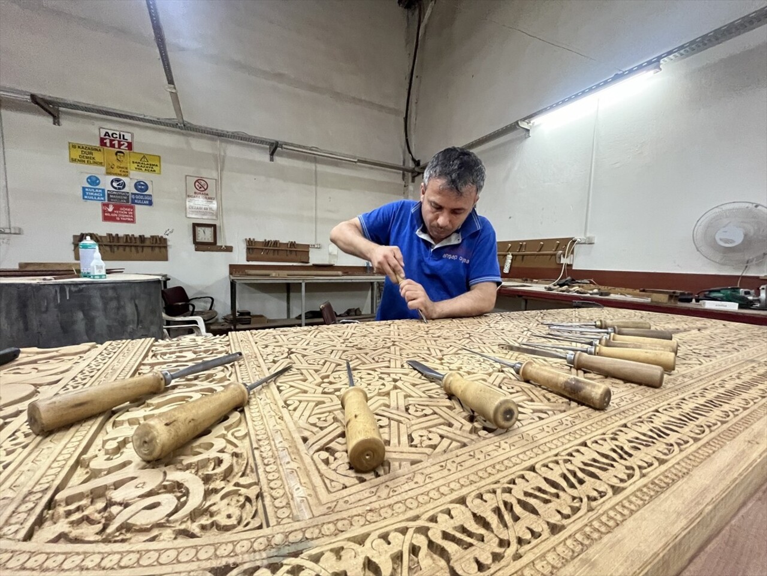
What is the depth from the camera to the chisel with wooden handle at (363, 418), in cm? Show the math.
Edge pixels: (348, 361), (367, 472)
Physical size across the line of sight: about 13.6 cm
Apparent size = sqrt((367 - 348)^2 + (472 - 361)^2) = 113 px
Focal length: about 310 px
Distance = focal length * physical size / apparent size = 310 * 13.6 / 113 = 37.3 cm
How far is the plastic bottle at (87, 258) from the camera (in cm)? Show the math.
Edge pixels: (88, 234), (87, 278)
Physical size across the line of sight: about 27.8 cm
Apparent size = sqrt((88 - 87)^2 + (278 - 234)^2) = 44 px
Distance = focal length * physical size / apparent size = 310 * 27.8 / 44 = 195.9 cm
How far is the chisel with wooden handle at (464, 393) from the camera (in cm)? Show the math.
Edge pixels: (409, 360), (508, 429)
Physical size across the line of sight: about 18.7 cm
Apparent size = sqrt((508 - 409)^2 + (429 - 360)^2) = 121 px
Distance = focal length * physical size / apparent size = 310 * 18.7 / 121 = 47.9 cm
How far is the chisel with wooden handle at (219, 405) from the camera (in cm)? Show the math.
Edge pixels: (135, 453), (290, 365)
Physical size across the line of sight: about 23.1 cm
Apparent size = sqrt((290 - 135)^2 + (453 - 365)^2) = 178 px
Distance = focal length * physical size / apparent size = 310 * 23.1 / 178 = 40.2 cm
